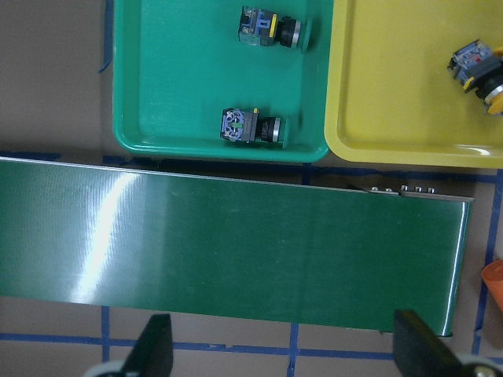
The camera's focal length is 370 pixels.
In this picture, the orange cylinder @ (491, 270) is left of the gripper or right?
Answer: right
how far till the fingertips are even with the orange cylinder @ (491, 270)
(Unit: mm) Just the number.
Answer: 291
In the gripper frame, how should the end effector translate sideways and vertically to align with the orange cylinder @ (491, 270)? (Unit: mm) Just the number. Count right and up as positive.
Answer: (286, -78)
